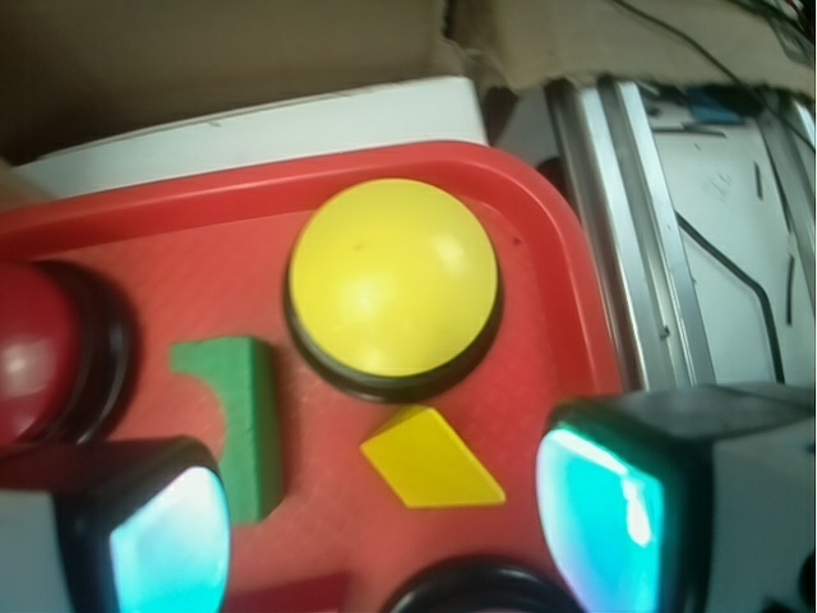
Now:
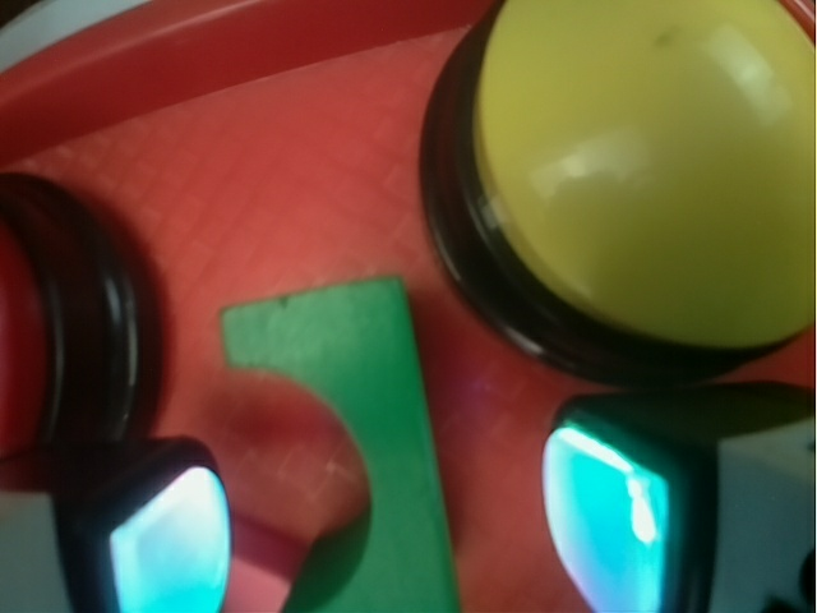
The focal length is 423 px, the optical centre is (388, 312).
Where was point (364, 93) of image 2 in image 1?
[265, 240]
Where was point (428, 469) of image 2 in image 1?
[250, 420]
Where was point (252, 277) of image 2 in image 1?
[192, 331]
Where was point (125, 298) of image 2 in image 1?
[122, 336]
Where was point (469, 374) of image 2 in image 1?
[301, 392]
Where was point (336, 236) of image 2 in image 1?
[240, 314]
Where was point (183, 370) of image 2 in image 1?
[147, 379]
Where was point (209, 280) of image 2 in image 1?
[169, 331]
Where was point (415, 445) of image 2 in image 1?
[246, 409]
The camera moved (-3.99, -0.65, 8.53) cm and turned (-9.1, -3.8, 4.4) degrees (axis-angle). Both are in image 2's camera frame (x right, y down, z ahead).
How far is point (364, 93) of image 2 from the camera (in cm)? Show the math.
Match in image 1: (265, 240)
Lens distortion: small
With the camera's turn undone = (265, 240) rotated by (9.1, 3.8, -4.4) degrees = (283, 179)
Parallax in y = 179 − 93 = 86 px
Pixels from centre = 179 − 312 = -133 px
Depth = (focal length × move down − pixels from centre × move ahead) / parallax = (423 × (-0.65) − (-133) × 8.53) / 86 = (-274.95 − (-1134.49)) / 86 = 859.54 / 86 = 10.0 cm
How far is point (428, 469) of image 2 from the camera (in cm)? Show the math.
Match in image 1: (250, 420)
Lens distortion: small
With the camera's turn undone = (250, 420) rotated by (9.1, 3.8, -4.4) degrees = (290, 358)
Parallax in x = 290 − 428 = -138 px
Pixels from centre = 290 − 388 = -98 px
Depth = (focal length × move right − pixels from centre × move ahead) / parallax = (423 × (-3.99) − (-98) × 8.53) / (-138) = (-1687.77 − (-835.94)) / (-138) = -851.83 / (-138) = 6.2 cm
